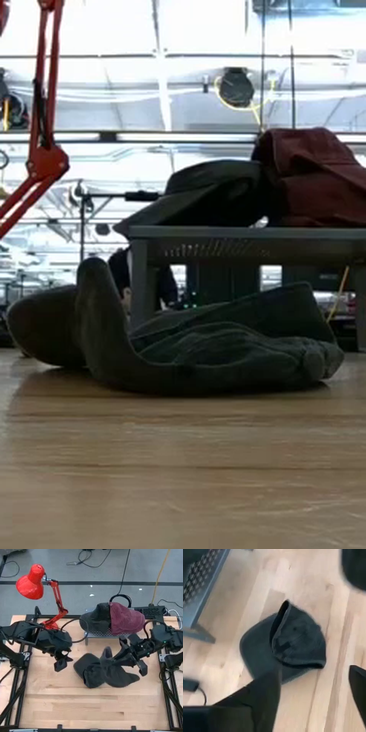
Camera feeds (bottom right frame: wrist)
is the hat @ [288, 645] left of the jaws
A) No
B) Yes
B)
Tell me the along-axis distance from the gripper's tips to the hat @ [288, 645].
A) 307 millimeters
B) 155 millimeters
A)
